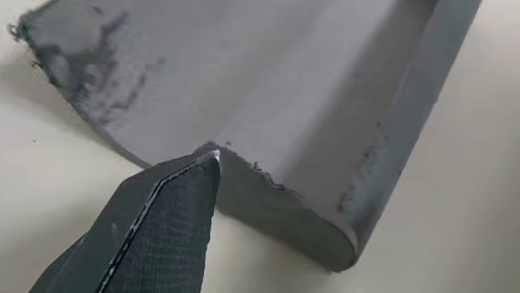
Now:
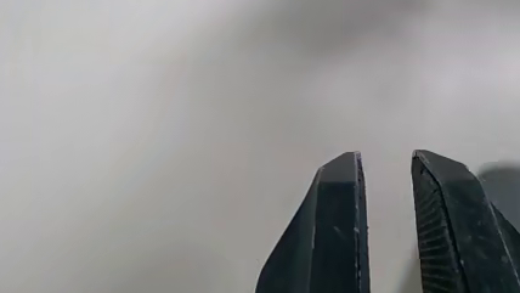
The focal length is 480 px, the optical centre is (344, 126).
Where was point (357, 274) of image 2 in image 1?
on the gripper
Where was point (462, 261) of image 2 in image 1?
on the gripper
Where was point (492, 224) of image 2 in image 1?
on the gripper
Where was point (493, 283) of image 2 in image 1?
on the gripper
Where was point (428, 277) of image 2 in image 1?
on the gripper
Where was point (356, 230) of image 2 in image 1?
on the gripper
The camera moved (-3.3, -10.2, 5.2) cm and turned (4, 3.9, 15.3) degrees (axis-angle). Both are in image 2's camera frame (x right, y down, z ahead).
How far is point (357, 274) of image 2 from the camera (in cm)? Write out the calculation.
Match in image 1: it moves with the camera, so can't triangulate
Estimated depth ≈ 6.2 cm
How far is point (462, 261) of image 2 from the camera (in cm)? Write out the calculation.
Match in image 1: it moves with the camera, so can't triangulate
Estimated depth ≈ 6.4 cm
